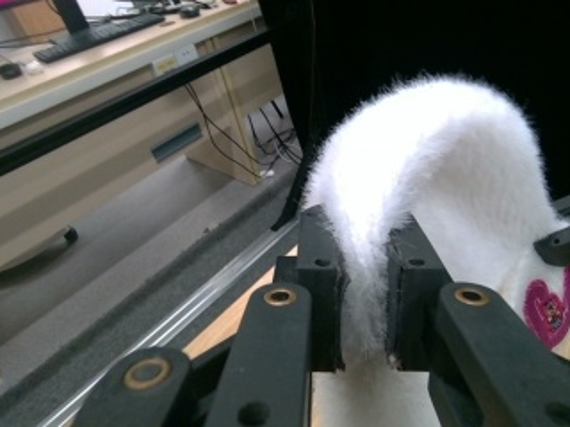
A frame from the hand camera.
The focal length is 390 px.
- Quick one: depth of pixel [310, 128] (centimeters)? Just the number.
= 146.1
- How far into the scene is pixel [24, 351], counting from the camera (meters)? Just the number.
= 1.359
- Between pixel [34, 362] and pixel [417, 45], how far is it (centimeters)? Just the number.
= 155.8
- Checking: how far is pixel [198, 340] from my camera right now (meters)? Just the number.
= 0.510
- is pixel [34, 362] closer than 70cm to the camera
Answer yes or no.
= No
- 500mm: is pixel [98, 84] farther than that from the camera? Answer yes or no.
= Yes
